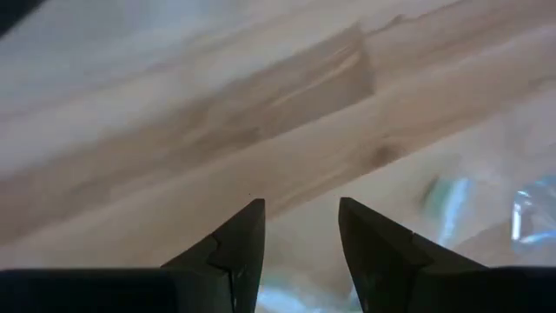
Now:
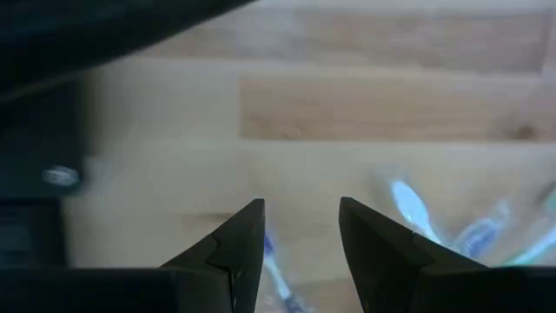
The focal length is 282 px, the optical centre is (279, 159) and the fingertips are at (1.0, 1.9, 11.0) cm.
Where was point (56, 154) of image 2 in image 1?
out of view
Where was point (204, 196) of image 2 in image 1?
out of view
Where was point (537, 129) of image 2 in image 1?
[393, 146]
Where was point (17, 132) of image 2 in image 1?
out of view
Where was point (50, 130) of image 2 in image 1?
out of view
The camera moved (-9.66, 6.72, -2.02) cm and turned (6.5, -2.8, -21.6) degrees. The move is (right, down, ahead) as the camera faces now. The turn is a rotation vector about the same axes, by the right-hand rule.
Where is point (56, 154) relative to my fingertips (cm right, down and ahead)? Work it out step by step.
Same point in image 1: out of view, so can't triangulate
Depth ≈ 14.3 cm
Right of the camera ≈ -11.5 cm
Down from the camera ≈ -0.2 cm
Offset = (right, down, depth) − fingertips = (-11.5, -0.2, 14.3) − (1.0, 1.9, 11.0) = (-12.5, -2.1, 3.3) cm
Would the fingertips close on that exact spot? no
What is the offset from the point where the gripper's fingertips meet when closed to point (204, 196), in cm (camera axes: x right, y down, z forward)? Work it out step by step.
Same point in image 1: out of view, so can't triangulate
Depth ≈ 16.8 cm
Right of the camera = (x − centre x) × depth ÷ focal length = (204 − 279) × 16.8 ÷ 282 = -4.5 cm
Down from the camera = (y − centre y) × depth ÷ focal length = (196 − 159) × 16.8 ÷ 282 = 2.2 cm
Offset = (right, down, depth) − fingertips = (-4.5, 2.2, 16.8) − (1.0, 1.9, 11.0) = (-5.5, 0.3, 5.8) cm
Would the fingertips close on that exact spot? no
